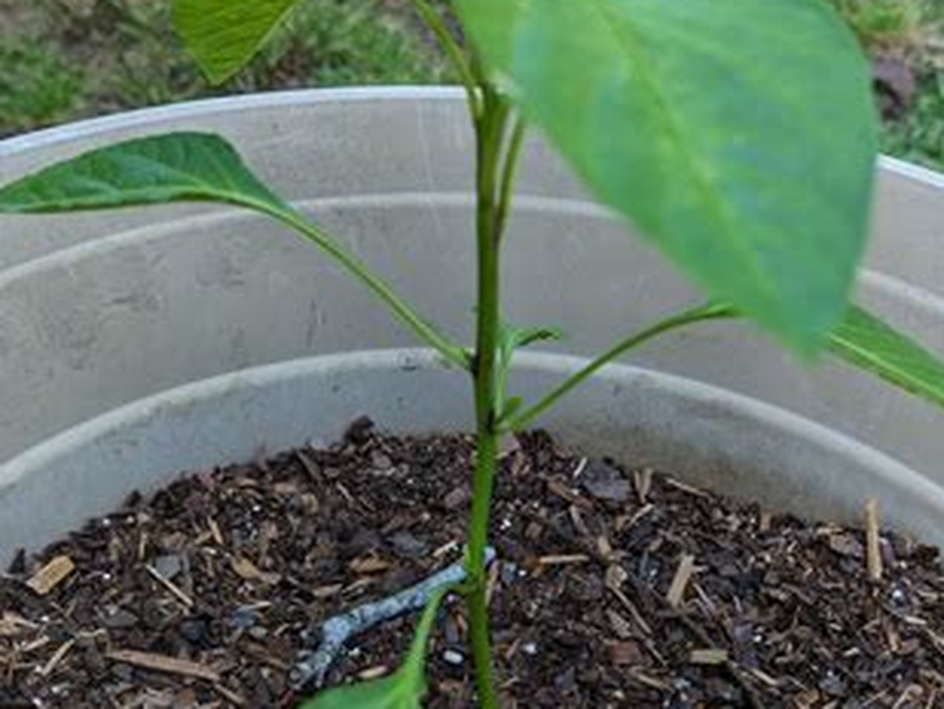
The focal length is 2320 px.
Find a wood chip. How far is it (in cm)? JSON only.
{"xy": [163, 664], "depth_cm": 60.4}
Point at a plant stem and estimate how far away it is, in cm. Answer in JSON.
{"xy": [484, 392], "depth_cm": 51.6}
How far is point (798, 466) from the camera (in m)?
0.661
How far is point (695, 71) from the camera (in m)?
0.390
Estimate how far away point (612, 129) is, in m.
0.376
